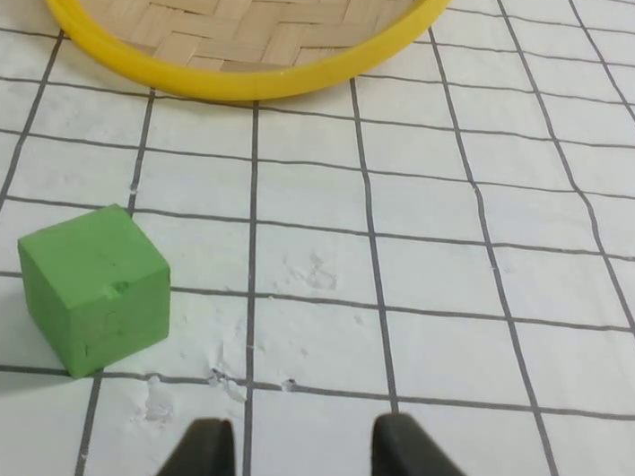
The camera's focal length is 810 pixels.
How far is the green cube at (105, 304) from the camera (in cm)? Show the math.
Actual size ≈ 4.7 cm
Endpoints: (66, 221), (130, 355)
Size in the image = √((130 - 66)² + (355 - 221)²) = 148 px
Depth = focal length × actual size / size in the image = 810 × 4.7 / 148 = 25.7 cm
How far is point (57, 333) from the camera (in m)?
0.249
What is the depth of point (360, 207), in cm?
33.3
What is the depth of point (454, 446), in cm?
25.5
